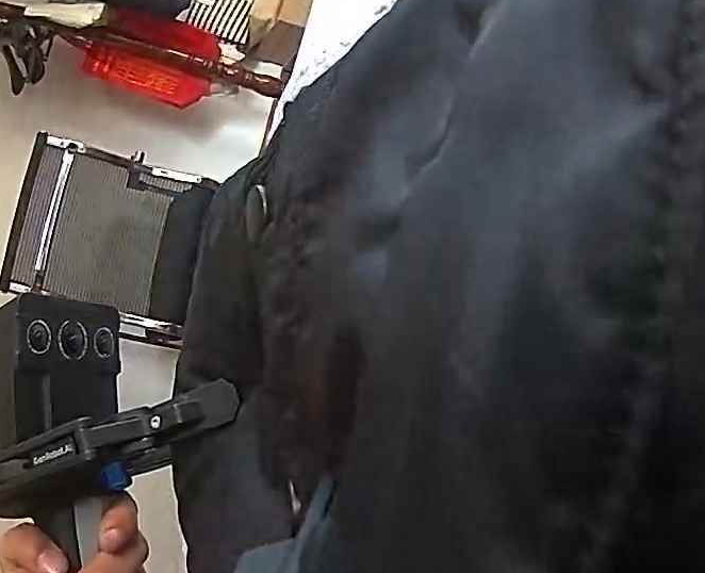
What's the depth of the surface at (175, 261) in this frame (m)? 2.0 m
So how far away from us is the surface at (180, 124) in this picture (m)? 2.3 m
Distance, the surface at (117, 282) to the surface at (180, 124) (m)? 0.7 m
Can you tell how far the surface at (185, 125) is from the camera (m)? 2.3 m
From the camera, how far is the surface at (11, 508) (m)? 0.3 m
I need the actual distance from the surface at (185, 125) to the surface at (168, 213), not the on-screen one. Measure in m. 0.4 m
